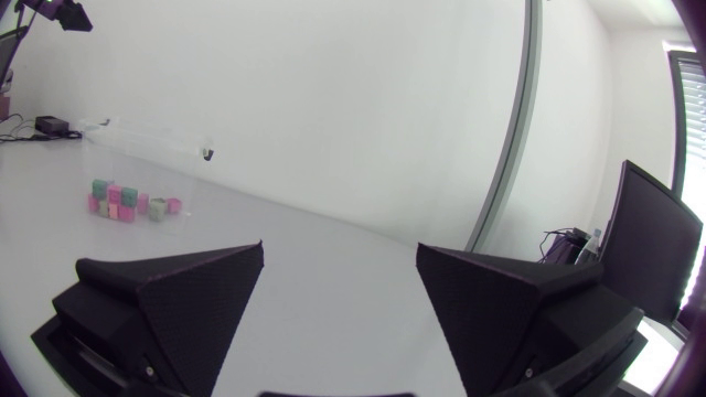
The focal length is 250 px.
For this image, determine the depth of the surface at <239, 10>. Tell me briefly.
The camera is separated from the surface at <239, 10> by 630mm.
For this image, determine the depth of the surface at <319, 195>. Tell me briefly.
The camera is separated from the surface at <319, 195> by 805mm.
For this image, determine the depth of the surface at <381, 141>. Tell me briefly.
The camera is separated from the surface at <381, 141> by 789mm.
